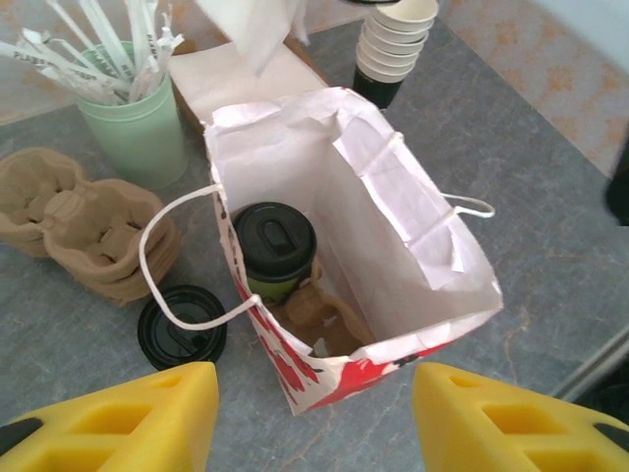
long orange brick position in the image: Not in frame.
